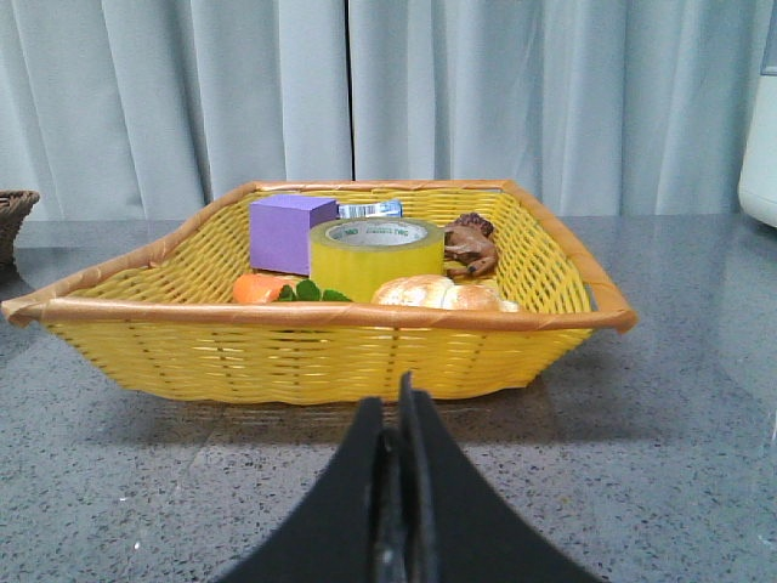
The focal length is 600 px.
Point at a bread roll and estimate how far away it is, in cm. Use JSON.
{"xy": [431, 292], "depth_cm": 32.8}
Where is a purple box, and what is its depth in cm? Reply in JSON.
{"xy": [290, 235], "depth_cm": 51.8}
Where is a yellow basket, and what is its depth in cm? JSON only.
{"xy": [316, 345], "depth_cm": 27.7}
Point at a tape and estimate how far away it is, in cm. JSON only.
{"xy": [375, 255], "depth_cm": 42.8}
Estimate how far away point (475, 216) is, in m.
0.575
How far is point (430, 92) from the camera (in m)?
0.722
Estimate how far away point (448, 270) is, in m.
0.510
